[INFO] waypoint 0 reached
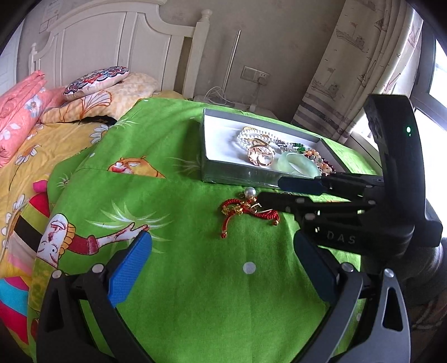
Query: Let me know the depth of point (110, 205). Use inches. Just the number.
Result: 5.6
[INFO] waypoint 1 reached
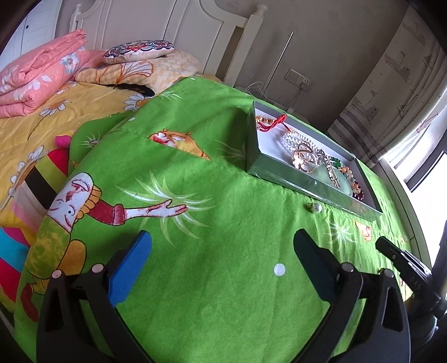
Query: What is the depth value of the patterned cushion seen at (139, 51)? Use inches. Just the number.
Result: 20.2
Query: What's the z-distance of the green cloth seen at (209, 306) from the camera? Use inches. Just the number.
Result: 3.8
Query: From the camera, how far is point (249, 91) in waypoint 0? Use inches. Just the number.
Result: 38.3
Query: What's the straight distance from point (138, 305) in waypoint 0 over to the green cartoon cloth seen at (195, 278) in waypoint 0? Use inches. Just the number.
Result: 2.0
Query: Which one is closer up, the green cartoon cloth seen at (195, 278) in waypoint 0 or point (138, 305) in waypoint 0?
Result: point (138, 305) in waypoint 0
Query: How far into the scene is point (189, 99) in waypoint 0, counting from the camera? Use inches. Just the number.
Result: 35.9
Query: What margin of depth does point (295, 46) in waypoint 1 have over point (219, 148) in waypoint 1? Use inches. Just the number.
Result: 18.9
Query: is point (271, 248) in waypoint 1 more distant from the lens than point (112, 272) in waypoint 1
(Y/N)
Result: Y
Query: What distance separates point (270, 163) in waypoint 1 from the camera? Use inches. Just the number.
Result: 6.9
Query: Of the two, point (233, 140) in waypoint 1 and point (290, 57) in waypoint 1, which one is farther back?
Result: point (290, 57) in waypoint 1
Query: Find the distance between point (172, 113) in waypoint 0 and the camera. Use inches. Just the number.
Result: 12.7
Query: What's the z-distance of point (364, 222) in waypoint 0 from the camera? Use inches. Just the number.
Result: 2.9
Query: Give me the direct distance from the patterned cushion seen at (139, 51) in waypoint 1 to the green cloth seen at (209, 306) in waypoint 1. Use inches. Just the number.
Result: 33.6
